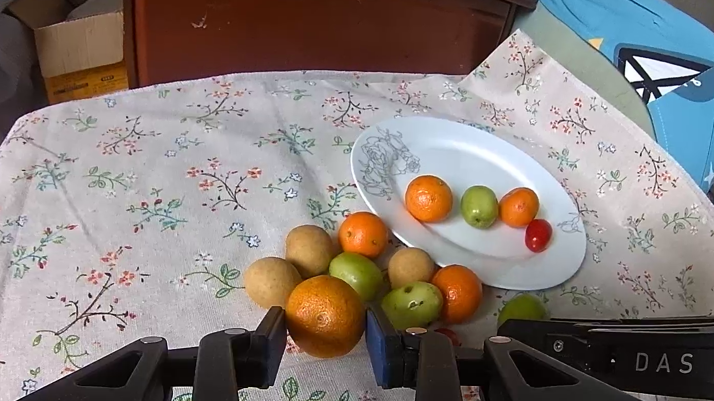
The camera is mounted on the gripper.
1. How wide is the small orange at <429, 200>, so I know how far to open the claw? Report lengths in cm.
3.3 cm.
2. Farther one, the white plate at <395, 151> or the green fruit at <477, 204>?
The white plate.
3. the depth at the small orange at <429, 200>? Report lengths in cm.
24.7 cm.
